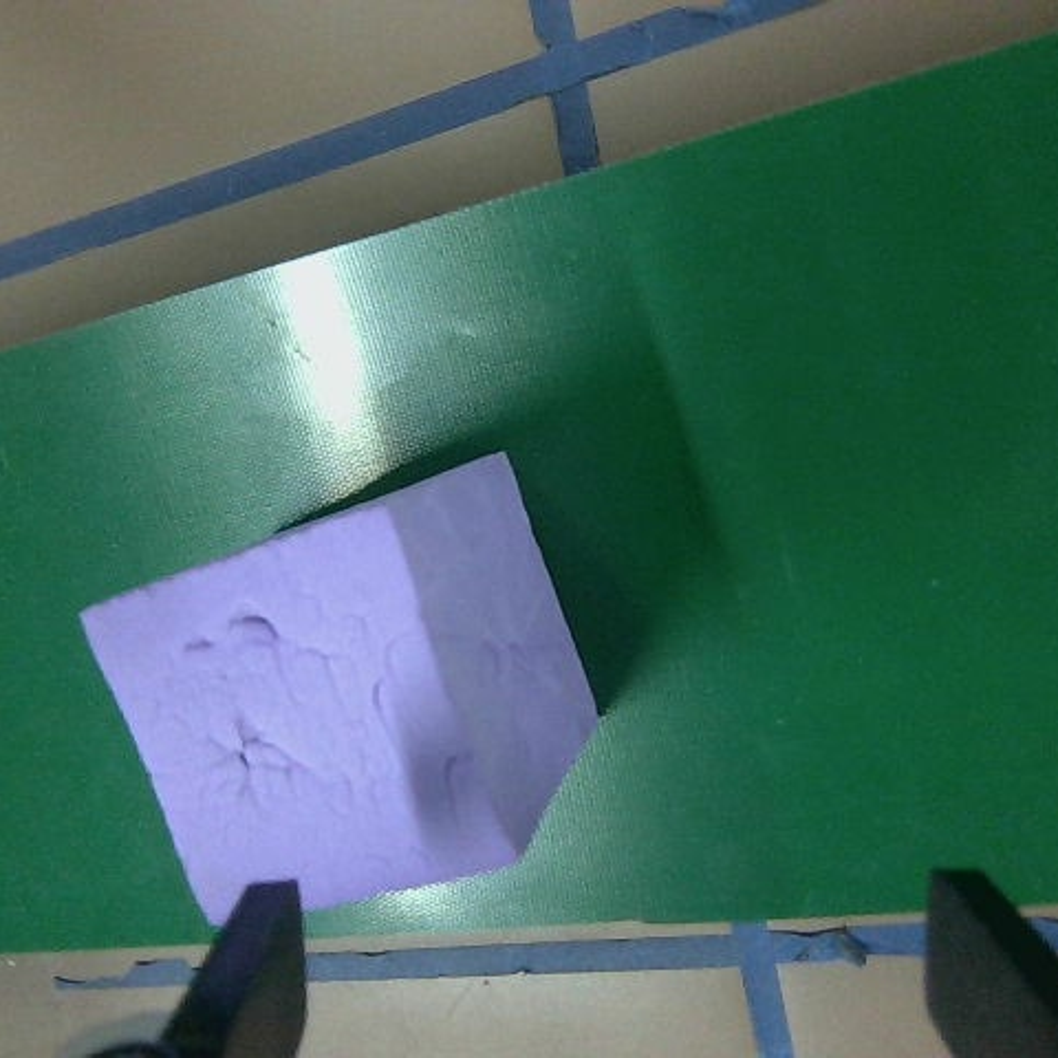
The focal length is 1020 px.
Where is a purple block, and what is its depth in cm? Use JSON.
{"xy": [349, 686], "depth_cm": 15.9}
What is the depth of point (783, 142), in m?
0.18
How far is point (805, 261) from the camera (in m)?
0.19
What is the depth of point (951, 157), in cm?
17.6
